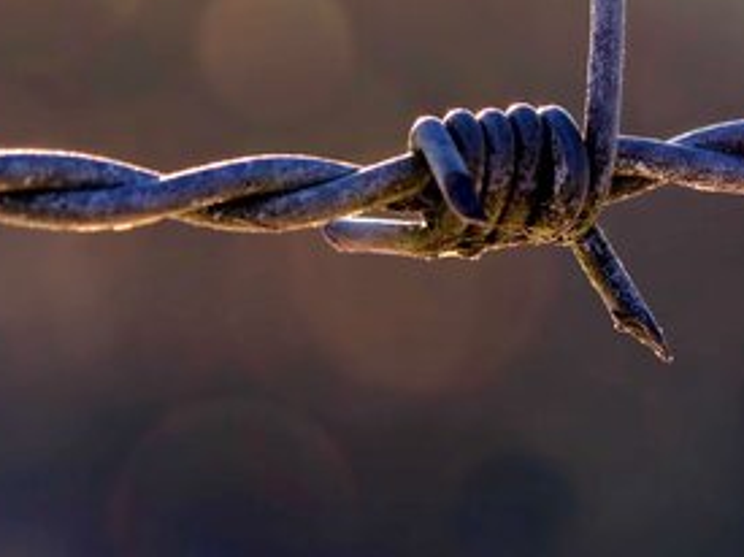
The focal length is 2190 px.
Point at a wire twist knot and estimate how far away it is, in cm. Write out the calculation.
Position in the image: (504, 179)
Edges: (423, 193), (593, 177)
Span in pixels = √((593 - 423)² + (193 - 177)²) = 171 px
True span ≈ 1.0 cm
Depth = focal length × true span / span in pixels = 2190 × 1.0 / 171 = 12.8 cm
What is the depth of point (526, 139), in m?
0.13
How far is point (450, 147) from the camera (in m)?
0.12
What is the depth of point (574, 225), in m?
0.13
